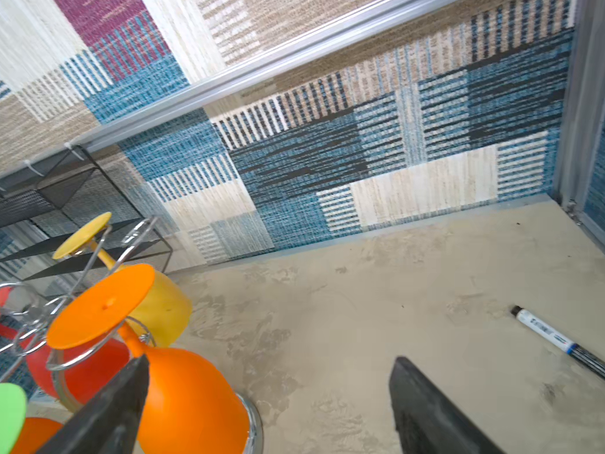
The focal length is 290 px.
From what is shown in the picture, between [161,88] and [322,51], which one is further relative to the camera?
[161,88]

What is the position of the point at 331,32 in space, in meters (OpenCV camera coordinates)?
(0.036, -0.230, 0.370)

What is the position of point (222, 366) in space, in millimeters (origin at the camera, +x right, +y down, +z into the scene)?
(-149, 236, 537)

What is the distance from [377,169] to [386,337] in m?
0.28

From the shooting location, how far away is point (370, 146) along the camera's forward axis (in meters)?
0.55

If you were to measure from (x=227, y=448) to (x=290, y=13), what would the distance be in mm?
501

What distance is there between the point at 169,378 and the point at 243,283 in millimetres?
442

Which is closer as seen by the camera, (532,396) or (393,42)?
(532,396)

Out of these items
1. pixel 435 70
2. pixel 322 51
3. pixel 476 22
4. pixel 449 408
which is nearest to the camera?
pixel 449 408

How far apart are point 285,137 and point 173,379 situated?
429mm

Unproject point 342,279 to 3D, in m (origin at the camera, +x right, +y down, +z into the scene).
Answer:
(0.074, 0.093, 0.588)

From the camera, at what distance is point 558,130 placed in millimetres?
505

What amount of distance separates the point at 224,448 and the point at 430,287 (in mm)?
387

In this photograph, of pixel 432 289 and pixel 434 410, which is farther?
pixel 432 289

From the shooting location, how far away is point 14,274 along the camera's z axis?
2.288 ft

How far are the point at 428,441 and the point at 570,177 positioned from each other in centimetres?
61.8

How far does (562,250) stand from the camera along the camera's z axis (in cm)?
49.4

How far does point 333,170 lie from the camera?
1.932 feet

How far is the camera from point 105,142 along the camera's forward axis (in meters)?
0.49

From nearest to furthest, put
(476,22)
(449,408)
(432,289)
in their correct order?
(449,408), (476,22), (432,289)

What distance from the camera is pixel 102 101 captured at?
19.99 inches

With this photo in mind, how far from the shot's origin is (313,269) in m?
0.63

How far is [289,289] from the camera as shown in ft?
2.01
